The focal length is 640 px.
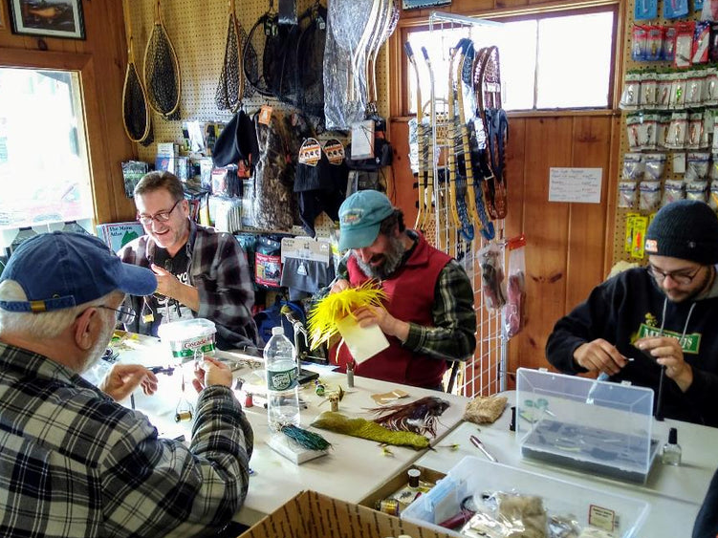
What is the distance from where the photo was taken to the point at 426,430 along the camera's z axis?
1910 mm

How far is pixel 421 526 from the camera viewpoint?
1219 millimetres

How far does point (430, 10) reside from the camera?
3.85 m

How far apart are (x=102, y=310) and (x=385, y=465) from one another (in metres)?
0.83

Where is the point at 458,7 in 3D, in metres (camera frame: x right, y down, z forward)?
(0.58, -1.53, 3.77)

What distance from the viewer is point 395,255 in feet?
8.45

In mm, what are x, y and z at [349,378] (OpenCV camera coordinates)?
(-35, 403, 2323)

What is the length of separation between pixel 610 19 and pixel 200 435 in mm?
3067

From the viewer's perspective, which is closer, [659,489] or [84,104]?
[659,489]

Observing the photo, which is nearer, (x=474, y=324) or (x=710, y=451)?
(x=710, y=451)

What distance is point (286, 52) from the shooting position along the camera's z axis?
4205 mm

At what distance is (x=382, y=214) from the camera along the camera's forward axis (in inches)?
97.2

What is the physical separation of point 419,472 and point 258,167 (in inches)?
122

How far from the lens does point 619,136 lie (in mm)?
3404

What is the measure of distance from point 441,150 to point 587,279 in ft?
3.69

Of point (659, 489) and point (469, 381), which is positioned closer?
point (659, 489)

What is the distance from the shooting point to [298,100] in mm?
4205

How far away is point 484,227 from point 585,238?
61 centimetres

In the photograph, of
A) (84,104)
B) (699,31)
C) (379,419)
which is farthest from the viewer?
(84,104)

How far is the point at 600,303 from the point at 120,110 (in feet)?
13.7

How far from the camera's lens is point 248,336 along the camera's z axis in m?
3.03

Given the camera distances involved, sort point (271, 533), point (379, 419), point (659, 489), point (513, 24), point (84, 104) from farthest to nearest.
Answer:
point (84, 104), point (513, 24), point (379, 419), point (659, 489), point (271, 533)

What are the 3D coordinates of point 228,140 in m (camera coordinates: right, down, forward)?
(-0.90, -0.89, 4.49)
